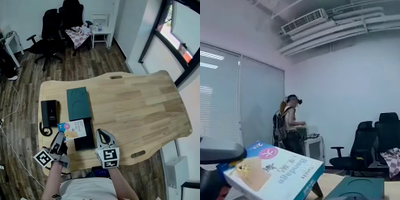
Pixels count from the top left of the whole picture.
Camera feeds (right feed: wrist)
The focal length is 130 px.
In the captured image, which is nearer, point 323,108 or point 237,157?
point 237,157

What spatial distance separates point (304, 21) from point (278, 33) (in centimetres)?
109.9

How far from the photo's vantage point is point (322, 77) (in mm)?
3003

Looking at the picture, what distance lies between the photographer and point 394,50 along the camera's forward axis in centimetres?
210.3

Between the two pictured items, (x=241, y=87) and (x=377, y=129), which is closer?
(x=377, y=129)

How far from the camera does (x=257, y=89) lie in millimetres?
2913

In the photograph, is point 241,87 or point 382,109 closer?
point 382,109

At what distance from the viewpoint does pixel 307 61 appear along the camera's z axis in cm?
335.8

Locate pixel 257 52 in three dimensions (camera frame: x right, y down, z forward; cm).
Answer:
(-92.1, -100.1, 300.8)

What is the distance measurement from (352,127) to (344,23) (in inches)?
78.88

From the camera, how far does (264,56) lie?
3.137 meters

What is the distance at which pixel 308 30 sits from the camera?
105.23 inches

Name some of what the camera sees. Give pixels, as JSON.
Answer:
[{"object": "package", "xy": [271, 173]}]

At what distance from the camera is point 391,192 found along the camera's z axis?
1.036 feet

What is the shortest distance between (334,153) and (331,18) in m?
2.718

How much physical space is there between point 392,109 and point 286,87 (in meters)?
2.602

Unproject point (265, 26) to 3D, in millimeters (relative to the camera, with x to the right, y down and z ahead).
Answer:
(-875, -1691, 3193)

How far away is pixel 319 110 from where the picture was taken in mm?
2908
